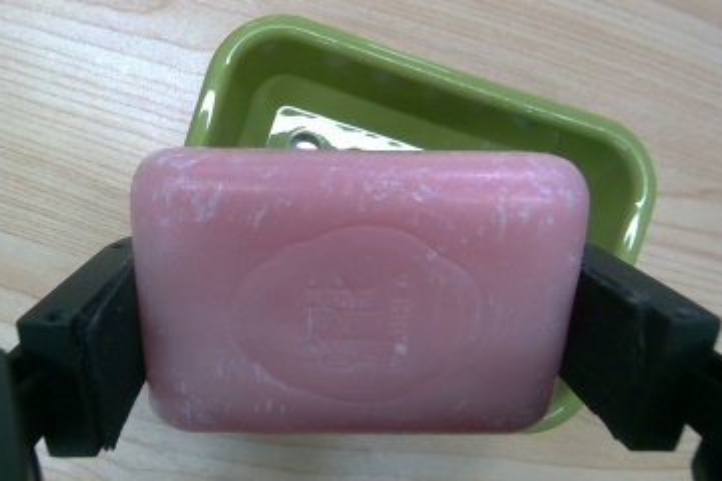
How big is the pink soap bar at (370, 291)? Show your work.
True size ~ 7.2 cm
Edges: (140, 289), (573, 294)
Size in the image = sqrt((573 - 140)**2 + (294 - 289)**2) = 433 px
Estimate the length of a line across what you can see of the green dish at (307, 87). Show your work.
True size ~ 12.8 cm
Edges: (208, 72), (654, 189)
Size in the image = sqrt((654 - 208)**2 + (189 - 72)**2) = 461 px
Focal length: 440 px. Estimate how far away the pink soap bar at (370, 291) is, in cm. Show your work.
Depth = focal length * true size / size in the image = 440 * 7.2 / 433 = 7.3 cm
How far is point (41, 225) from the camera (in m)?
0.151
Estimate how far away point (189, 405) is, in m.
0.074
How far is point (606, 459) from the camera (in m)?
0.149
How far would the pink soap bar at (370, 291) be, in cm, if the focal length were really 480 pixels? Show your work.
Depth = focal length * true size / size in the image = 480 * 7.2 / 433 = 8.0 cm
